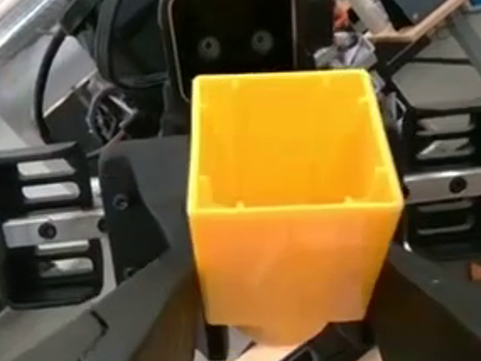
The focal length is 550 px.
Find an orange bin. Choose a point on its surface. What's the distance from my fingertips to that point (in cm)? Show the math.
Where the fingertips would meet: at (281, 263), depth ≈ 10.9 cm
Orange bin: at (296, 193), depth ≈ 11.1 cm
Forward = object depth - fingertip depth = 11.1 - 10.9 = 0.2 cm
Right of the fingertips ≈ 0.3 cm
Down from the fingertips ≈ -1.4 cm
Total distance = √(forward² + right² + down²) = √(0.2² + 0.3² + (-1.4)²) = 1.4 cm
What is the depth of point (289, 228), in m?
0.087
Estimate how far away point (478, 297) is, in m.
0.077
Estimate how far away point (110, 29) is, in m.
0.228
